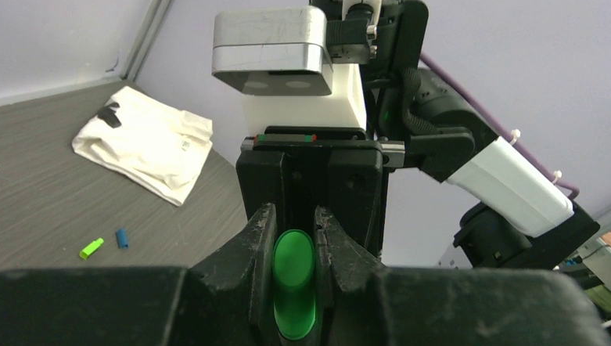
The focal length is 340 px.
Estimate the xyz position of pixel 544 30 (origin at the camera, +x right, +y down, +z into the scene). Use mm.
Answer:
(430, -256, 611)

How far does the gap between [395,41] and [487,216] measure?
0.314 meters

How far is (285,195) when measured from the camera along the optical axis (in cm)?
15.7

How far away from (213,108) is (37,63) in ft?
1.162

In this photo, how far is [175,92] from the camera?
2.757ft

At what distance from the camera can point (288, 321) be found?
0.109m

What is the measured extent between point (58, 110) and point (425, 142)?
2.203 feet

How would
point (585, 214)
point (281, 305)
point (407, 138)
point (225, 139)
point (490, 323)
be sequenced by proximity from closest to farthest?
1. point (490, 323)
2. point (281, 305)
3. point (407, 138)
4. point (585, 214)
5. point (225, 139)

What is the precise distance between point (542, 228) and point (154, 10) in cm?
82.7

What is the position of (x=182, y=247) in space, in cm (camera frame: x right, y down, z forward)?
(-21.4, 13.0, 58.4)

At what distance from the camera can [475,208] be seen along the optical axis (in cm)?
44.9

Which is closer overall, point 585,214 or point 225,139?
point 585,214

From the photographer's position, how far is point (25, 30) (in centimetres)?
52.5

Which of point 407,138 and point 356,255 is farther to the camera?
point 407,138

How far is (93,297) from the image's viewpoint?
0.104 feet

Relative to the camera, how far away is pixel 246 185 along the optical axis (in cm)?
15.6

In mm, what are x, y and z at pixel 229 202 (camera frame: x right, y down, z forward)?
(-167, 65, 740)

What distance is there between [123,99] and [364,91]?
2.140ft

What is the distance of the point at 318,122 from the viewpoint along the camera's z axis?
160mm

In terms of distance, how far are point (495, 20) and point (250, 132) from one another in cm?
64.2

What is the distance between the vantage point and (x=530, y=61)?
0.634 metres

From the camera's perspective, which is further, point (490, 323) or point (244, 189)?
point (244, 189)

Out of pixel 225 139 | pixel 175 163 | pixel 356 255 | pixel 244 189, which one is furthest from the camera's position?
pixel 225 139
